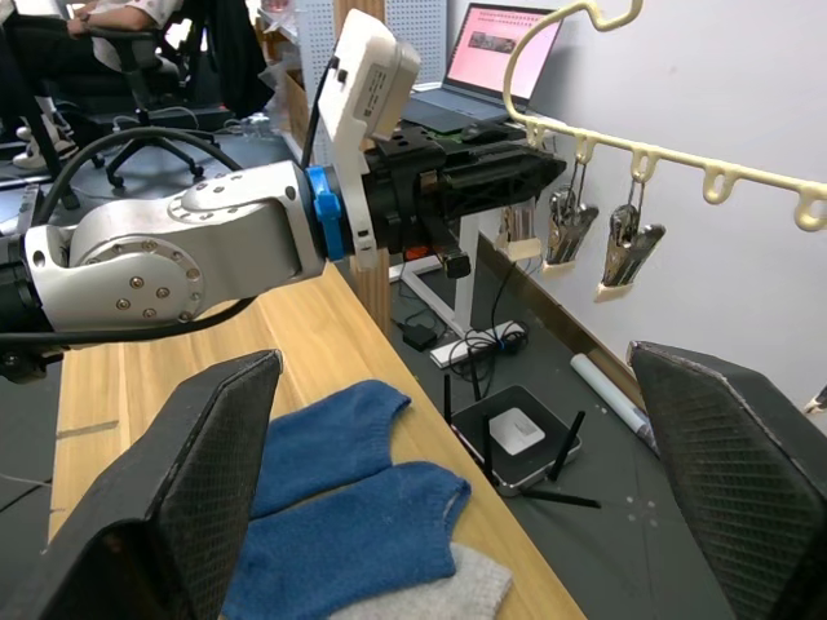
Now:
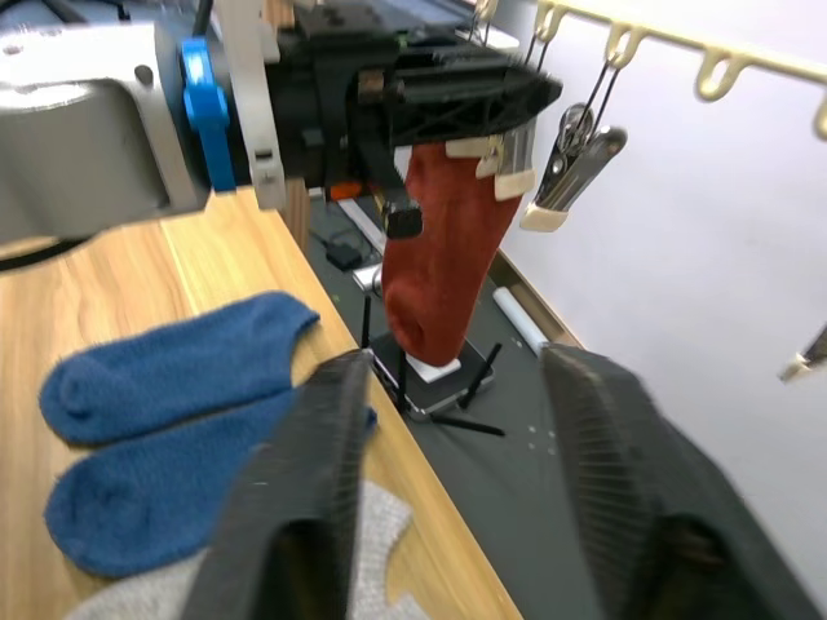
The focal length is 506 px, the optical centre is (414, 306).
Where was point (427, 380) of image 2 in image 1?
[512, 453]
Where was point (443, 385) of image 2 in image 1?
[529, 458]
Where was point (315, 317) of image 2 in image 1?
[407, 400]
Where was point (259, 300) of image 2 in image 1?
[357, 389]
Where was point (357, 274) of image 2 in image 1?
[433, 353]
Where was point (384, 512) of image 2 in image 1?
[486, 576]
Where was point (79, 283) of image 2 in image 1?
hidden
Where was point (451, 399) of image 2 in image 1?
[539, 472]
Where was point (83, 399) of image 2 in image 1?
hidden
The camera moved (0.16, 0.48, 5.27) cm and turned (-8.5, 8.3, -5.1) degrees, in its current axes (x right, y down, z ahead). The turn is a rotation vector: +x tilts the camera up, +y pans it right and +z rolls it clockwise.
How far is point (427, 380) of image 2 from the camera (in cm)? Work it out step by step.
Same point in image 1: (512, 453)
Lens distortion: small
Without the rotation = (512, 453) rotated by (8.5, -8.3, 5.1) degrees = (426, 377)
Shift in y = 377 - 380 = -3 px, too small to triangulate
Estimated depth ≈ 108.7 cm
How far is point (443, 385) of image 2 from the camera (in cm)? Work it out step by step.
Same point in image 1: (529, 458)
Lens distortion: small
Without the rotation = (529, 458) rotated by (8.5, -8.3, 5.1) degrees = (441, 383)
Shift in x = 441 - 443 = -2 px, too small to triangulate
Estimated depth ≈ 108.5 cm
